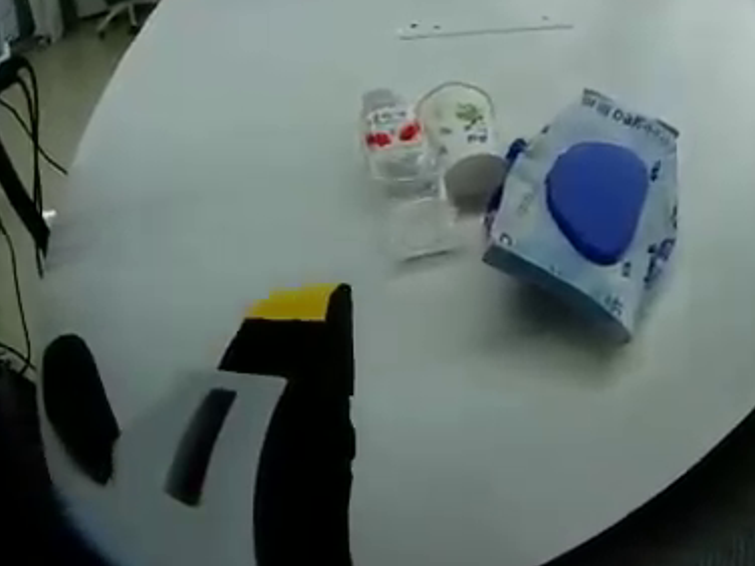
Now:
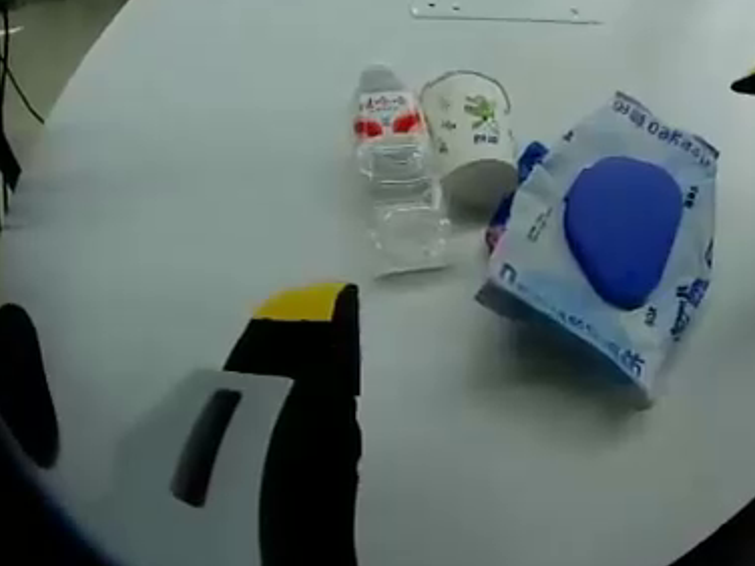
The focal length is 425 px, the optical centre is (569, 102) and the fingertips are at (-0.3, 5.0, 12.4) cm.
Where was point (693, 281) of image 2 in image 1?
[662, 240]
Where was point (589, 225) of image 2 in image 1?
[568, 200]
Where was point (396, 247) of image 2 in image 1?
[411, 235]
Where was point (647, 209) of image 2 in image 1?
[617, 183]
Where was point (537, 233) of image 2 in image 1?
[524, 210]
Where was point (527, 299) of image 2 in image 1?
[524, 256]
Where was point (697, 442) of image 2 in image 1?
[678, 371]
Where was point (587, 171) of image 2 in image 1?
[563, 156]
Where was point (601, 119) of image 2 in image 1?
[572, 112]
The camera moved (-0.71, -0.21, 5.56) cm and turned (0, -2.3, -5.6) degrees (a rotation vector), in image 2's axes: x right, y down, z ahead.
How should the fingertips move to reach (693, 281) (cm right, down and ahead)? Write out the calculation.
Same point in image 1: (662, 240)
Lens distortion: too large to triangulate
Depth by eye: about 24.3 cm
Right of the camera: about 7.8 cm
Down from the camera: about 11.4 cm
Offset = (right, down, depth) - fingertips = (7.8, 11.4, 24.3) - (-0.3, 5.0, 12.4) = (8.1, 6.4, 11.9) cm
Between the fingers? no
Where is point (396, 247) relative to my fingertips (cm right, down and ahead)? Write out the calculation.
Same point in image 1: (411, 235)
Lens distortion: too large to triangulate
Depth by eye: about 21.9 cm
Right of the camera: about -9.9 cm
Down from the camera: about 8.4 cm
Offset = (right, down, depth) - fingertips = (-9.9, 8.4, 21.9) - (-0.3, 5.0, 12.4) = (-9.6, 3.4, 9.5) cm
Between the fingers? no
